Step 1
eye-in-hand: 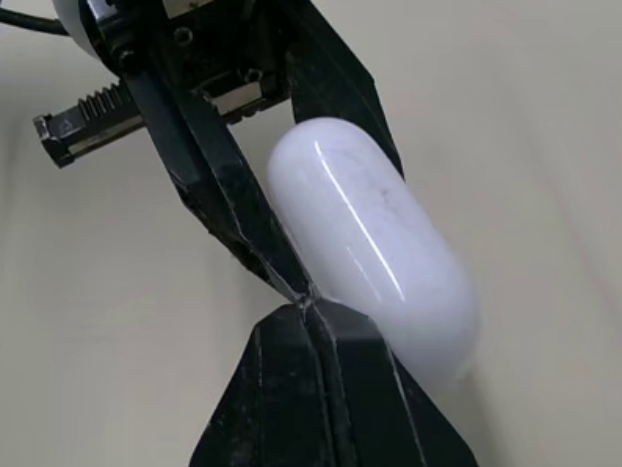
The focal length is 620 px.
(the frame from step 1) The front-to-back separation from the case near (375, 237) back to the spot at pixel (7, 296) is 15.4 cm.
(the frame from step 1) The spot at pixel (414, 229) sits 10.7 cm from the camera.
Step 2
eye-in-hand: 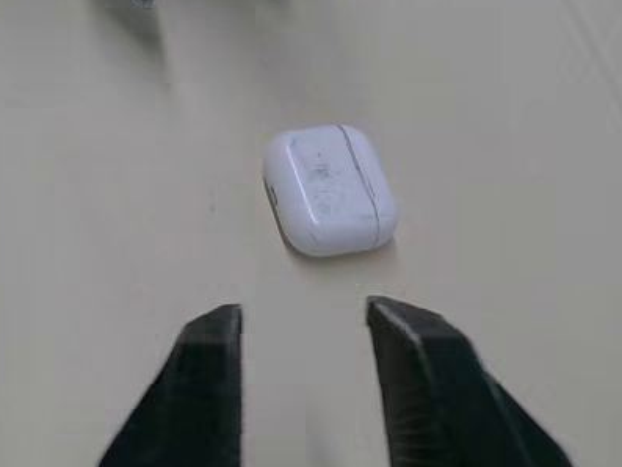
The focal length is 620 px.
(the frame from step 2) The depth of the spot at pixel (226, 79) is 24.8 cm.
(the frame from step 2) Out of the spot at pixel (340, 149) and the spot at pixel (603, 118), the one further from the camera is the spot at pixel (603, 118).
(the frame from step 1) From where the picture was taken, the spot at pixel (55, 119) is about 16.1 cm away.
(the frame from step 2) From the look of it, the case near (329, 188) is 21.5 cm from the camera.
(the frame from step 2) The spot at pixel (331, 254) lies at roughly 21.5 cm from the camera.
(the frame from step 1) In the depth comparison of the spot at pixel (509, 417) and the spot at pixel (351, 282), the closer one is the spot at pixel (351, 282).
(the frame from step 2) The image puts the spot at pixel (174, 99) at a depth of 23.6 cm.
